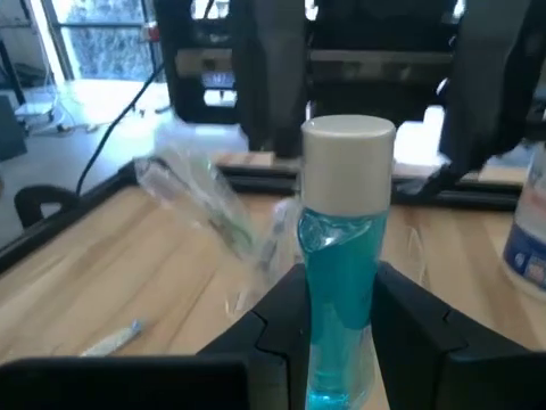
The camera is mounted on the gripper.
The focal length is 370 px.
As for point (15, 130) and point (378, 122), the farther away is point (15, 130).
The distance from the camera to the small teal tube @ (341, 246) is 9.0 cm.
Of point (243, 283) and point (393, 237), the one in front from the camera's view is point (243, 283).
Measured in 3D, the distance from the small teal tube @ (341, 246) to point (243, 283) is 33.6 cm.
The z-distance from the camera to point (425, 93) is 15.6 cm.
